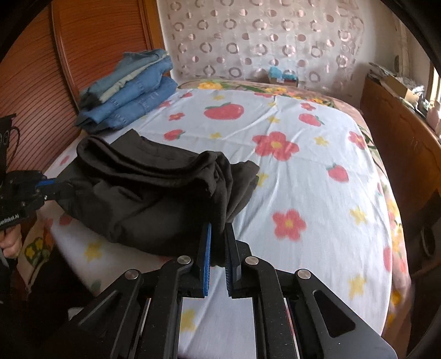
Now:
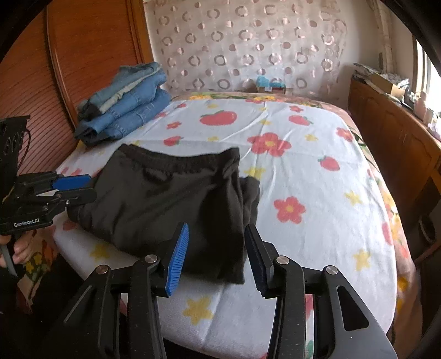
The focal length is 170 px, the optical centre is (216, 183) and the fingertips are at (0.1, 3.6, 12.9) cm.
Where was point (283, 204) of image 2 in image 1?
[282, 218]
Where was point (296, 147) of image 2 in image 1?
[304, 151]
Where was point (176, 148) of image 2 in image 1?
[175, 143]
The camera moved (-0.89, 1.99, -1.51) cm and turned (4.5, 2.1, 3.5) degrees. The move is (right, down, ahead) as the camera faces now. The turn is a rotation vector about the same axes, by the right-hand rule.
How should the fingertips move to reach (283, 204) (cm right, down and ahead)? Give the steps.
In image 1: (282, 218)
Lens distortion: small
Corrected for the turn = (282, 218) rotated by (-4.5, -2.1, -3.5) degrees = (278, 228)
Disparity in y = 228 - 204 = 24 px
Pixels from centre = 228 - 183 = 45 px
Depth = (focal length * move down - pixels from centre * move ahead) / disparity = (170 * 1.99 - 45 * (-1.51)) / 24 = (338.3 - (-67.95)) / 24 = 406.25 / 24 = 16.9 cm
Right of the camera ≈ 7.1 cm
Down from the camera ≈ 2.3 cm
From the fingertips = (right, down, depth) - fingertips = (7.1, 2.3, 16.9) - (0.1, 3.6, 12.9) = (7.0, -1.3, 4.0) cm
Would the fingertips close on that exact spot? no
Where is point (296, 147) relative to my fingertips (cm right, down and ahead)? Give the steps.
In image 1: (304, 151)
Lens distortion: noticeable, but triangulation still works here
Corrected for the turn = (304, 151) rotated by (-4.5, -2.1, -3.5) degrees = (294, 160)
Disparity in y = 160 - 147 = 13 px
Pixels from centre = 160 - 183 = -23 px
Depth = (focal length * move down - pixels from centre * move ahead) / disparity = (170 * 1.99 - (-23) * (-1.51)) / 13 = (338.3 - 34.73) / 13 = 303.57 / 13 = 23.4 cm
Right of the camera ≈ 12.3 cm
Down from the camera ≈ -5.5 cm
From the fingertips = (right, down, depth) - fingertips = (12.3, -5.5, 23.4) - (0.1, 3.6, 12.9) = (12.2, -9.1, 10.5) cm
Would the fingertips close on that exact spot? no
